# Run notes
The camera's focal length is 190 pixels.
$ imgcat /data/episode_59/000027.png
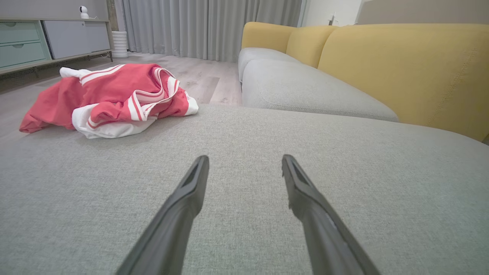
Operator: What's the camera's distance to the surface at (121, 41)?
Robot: It's roughly 2.639 m from the lens.
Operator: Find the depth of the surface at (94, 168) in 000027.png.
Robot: It's about 0.217 m away.
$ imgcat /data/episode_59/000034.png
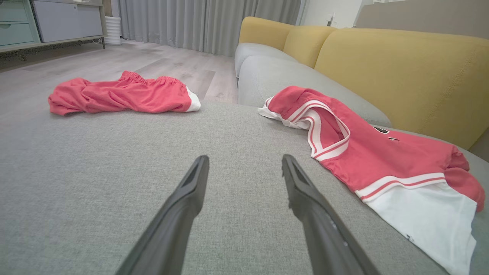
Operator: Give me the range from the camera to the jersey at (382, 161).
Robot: Estimated at 0.284 m.
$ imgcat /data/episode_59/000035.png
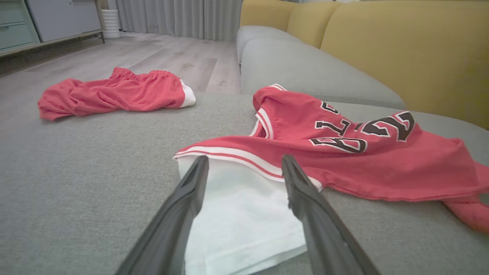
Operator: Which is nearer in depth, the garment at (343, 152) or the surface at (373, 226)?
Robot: That's the surface at (373, 226).
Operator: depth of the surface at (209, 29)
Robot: The camera is 3.241 m from the surface at (209, 29).
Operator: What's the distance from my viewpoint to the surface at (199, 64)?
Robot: I'd estimate 1.929 m.
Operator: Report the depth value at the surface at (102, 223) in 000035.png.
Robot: It's about 0.159 m away.
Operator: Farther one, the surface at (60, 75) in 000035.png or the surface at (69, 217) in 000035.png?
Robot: The surface at (60, 75) in 000035.png.
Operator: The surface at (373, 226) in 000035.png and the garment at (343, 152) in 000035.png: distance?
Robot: Close to 0.079 m.
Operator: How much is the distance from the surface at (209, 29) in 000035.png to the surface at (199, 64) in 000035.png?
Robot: Somewhere around 1.787 m.
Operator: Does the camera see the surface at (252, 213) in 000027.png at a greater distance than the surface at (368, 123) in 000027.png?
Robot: nope
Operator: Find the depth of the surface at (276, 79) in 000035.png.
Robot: 0.638 m, roughly.
